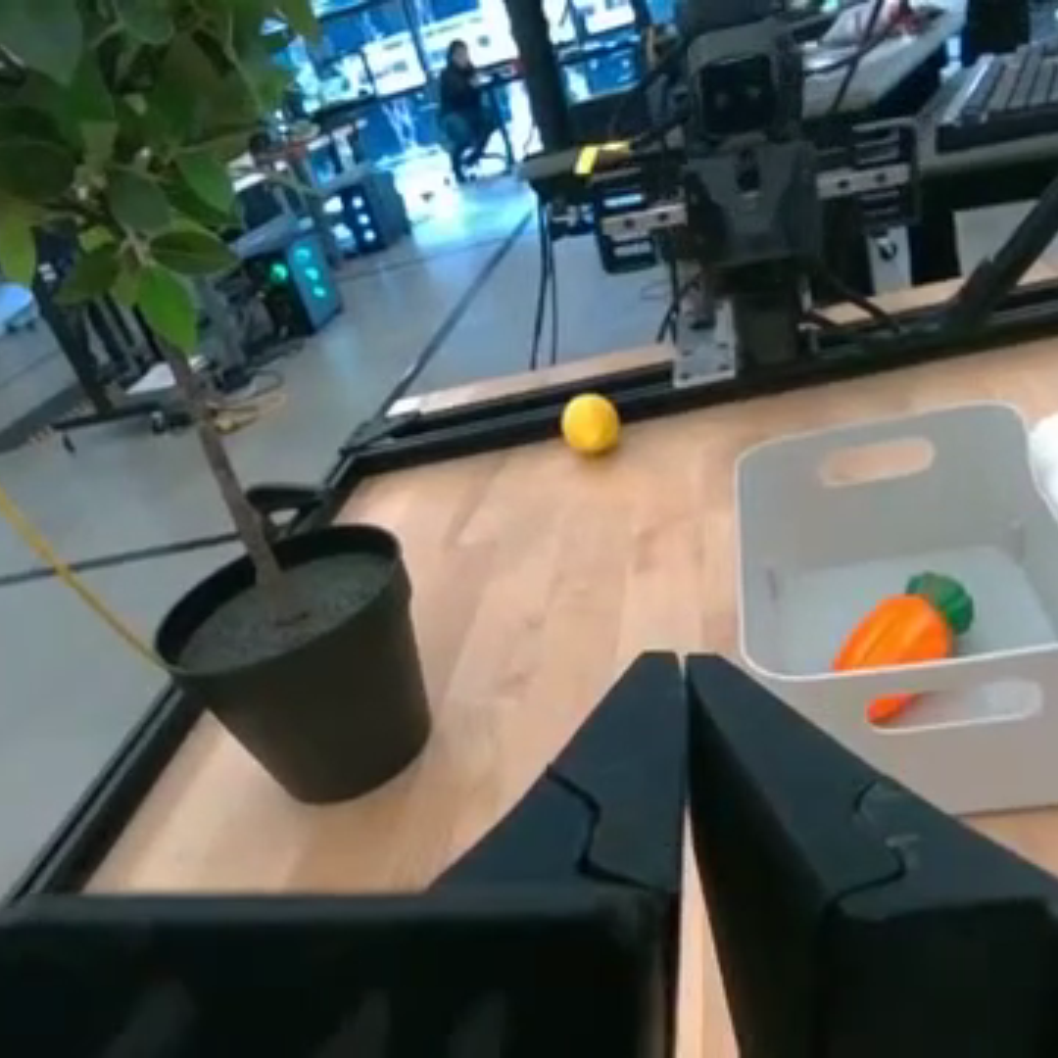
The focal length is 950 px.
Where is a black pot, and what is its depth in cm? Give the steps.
Position in the image: (321, 706)
Edges: (206, 706), (412, 637)
Span in pixels = sqrt((412 - 206)^2 + (706 - 637)^2) = 217 px
Real span ≈ 9.4 cm
Depth = focal length * real span / span in pixels = 950 * 9.4 / 217 = 41.2 cm
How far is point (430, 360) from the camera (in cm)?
373.3
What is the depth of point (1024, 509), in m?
0.46
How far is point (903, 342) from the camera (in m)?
0.72
